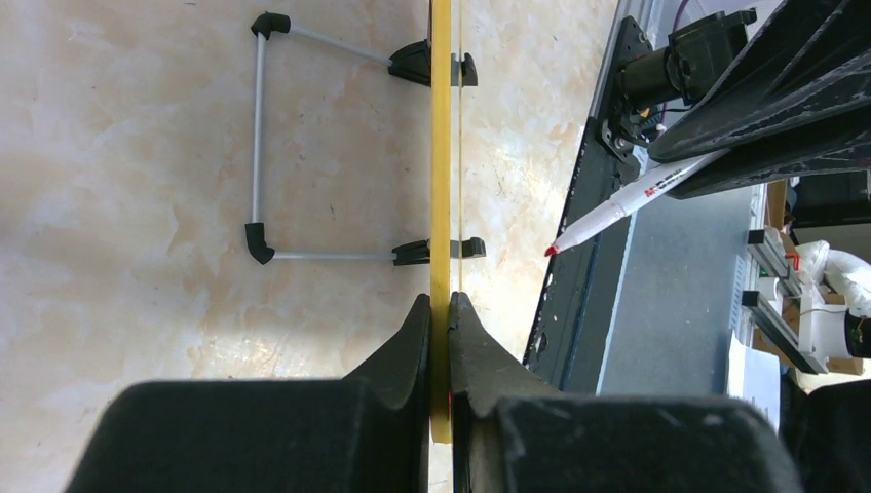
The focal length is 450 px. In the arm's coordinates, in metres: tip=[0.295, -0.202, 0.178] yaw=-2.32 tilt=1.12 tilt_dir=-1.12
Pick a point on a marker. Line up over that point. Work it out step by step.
Marker: at (626, 201)
Spot straight below the gripper: (286, 302)
Gap right in the image ≈ 0.062 m
Gap up in the image ≈ 0.038 m
Image right, in the arm's axes = (cos(yaw), sin(yaw)) = (cos(-2.32), sin(-2.32)) = (-0.681, -0.732)
Image up, in the arm's axes = (-sin(yaw), cos(yaw)) = (0.732, -0.681)
Move = gap right · image right + gap up · image up = 0.062 · (-0.681, -0.732) + 0.038 · (0.732, -0.681) = (-0.014, -0.071) m
Goal = tip + move = (0.295, -0.202) + (-0.014, -0.071) = (0.281, -0.273) m
Length of the move = √((-0.014)² + (-0.071)²) = 0.072 m
Already lined up (within 0.02 m)? 0.072 ≥ 0.02, so no
